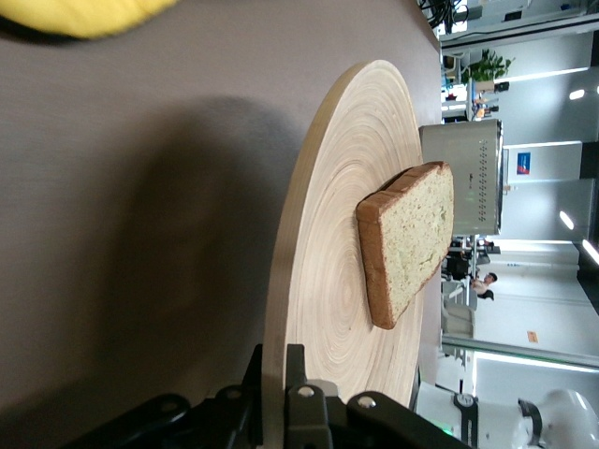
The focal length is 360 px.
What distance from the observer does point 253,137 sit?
249mm

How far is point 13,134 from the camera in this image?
0.12 metres

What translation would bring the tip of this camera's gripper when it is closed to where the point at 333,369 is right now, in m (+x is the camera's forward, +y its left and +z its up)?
(0.074, -0.031, -0.030)

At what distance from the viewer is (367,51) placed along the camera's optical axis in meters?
0.49

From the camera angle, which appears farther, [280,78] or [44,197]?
[280,78]

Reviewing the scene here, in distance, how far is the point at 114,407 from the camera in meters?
0.16

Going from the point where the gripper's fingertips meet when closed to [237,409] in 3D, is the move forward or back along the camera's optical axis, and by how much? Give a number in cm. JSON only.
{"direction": "back", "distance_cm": 5.5}

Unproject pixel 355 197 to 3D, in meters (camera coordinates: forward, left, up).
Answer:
(0.253, -0.037, 0.021)

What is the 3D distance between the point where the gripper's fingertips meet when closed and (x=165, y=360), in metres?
0.06

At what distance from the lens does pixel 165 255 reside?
0.593ft

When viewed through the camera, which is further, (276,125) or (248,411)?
(276,125)

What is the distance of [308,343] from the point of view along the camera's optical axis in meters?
0.21

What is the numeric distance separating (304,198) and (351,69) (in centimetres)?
9.2

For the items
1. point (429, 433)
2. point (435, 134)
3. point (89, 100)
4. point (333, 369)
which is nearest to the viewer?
point (429, 433)

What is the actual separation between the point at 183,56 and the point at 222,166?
63 millimetres

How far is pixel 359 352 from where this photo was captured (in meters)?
0.28

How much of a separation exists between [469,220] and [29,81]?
2.609ft

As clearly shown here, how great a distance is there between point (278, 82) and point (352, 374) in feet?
0.74

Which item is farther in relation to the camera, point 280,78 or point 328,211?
point 280,78

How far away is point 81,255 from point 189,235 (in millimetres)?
60

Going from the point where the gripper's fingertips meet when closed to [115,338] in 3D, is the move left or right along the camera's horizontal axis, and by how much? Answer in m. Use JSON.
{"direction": "left", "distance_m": 0.071}

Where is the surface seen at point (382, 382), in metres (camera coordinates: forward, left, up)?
(0.306, -0.068, -0.130)

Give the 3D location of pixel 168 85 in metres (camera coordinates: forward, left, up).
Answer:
(0.181, 0.067, 0.072)

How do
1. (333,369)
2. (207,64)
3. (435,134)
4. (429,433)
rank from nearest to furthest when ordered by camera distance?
(429,433), (207,64), (333,369), (435,134)

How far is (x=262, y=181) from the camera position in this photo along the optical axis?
0.26m

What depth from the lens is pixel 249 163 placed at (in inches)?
9.67

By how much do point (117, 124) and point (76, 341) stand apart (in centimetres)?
9.1
